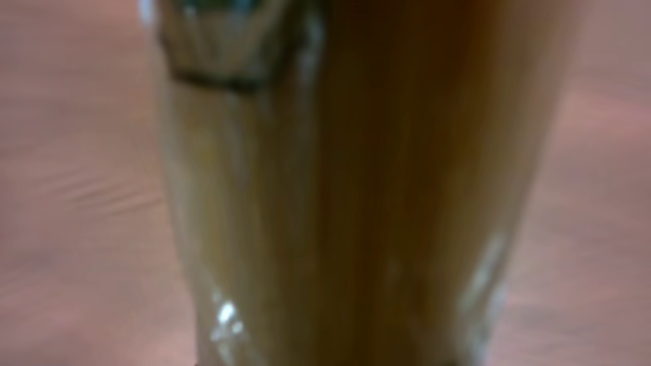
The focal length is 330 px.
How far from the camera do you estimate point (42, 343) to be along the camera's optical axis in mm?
338

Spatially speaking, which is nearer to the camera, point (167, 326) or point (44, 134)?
point (167, 326)

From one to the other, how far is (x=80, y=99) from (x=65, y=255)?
198 millimetres

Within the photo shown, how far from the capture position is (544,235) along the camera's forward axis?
1.022 ft

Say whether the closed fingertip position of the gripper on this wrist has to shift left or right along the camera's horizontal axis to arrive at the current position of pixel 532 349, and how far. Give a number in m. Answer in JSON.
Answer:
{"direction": "right", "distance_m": 0.185}

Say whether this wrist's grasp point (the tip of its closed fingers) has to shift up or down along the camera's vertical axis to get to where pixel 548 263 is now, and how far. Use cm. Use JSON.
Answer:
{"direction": "down", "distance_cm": 4.2}

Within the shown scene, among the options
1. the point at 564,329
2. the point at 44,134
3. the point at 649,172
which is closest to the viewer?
the point at 564,329

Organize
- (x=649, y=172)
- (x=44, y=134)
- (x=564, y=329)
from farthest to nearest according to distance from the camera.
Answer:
(x=44, y=134), (x=649, y=172), (x=564, y=329)

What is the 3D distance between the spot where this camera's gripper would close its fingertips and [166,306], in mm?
302

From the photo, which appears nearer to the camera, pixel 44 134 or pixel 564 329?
pixel 564 329

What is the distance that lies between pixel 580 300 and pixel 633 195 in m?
0.115

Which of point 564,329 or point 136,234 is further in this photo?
point 136,234

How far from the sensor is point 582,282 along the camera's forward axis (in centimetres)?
29.7

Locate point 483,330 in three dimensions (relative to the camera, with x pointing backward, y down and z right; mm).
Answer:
(-296, 135, 146)

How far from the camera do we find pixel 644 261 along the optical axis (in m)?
0.296

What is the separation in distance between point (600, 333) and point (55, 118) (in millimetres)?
632

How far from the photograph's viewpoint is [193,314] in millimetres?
328

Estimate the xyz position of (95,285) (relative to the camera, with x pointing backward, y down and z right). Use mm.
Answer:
(-349, 111, -243)

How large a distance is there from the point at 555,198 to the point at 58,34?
2.132 feet

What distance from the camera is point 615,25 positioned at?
355 millimetres

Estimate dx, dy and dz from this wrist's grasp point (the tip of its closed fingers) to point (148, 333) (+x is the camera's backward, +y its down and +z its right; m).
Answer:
(-0.234, 0.118, -0.175)

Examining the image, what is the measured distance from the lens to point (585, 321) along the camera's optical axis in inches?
11.35

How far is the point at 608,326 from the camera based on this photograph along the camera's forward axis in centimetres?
28.5

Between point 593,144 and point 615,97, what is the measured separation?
6.1 cm

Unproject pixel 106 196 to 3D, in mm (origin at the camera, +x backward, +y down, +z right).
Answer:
(-376, 18, -248)

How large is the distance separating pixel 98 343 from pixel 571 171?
1.660 feet

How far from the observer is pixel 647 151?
0.322 meters
